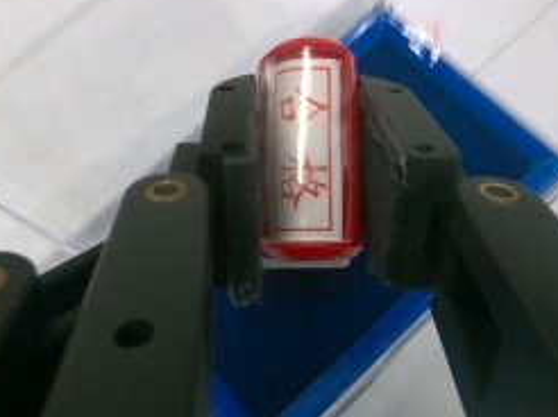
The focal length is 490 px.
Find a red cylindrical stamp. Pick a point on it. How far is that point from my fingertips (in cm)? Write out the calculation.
Where the fingertips would meet: pixel (294, 144), depth ≈ 10.8 cm
Red cylindrical stamp: pixel (307, 82), depth ≈ 10.6 cm
Forward = object depth − fingertip depth = 10.6 − 10.8 = -0.2 cm
Right of the fingertips ≈ 0.3 cm
Down from the fingertips ≈ -1.3 cm
Total distance = √(forward² + right² + down²) = √((-0.2)² + 0.3² + (-1.3)²) = 1.3 cm
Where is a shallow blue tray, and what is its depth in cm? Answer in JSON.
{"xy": [300, 341], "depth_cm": 14.8}
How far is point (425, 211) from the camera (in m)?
0.085
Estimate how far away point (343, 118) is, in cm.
10.6
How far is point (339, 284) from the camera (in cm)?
15.2
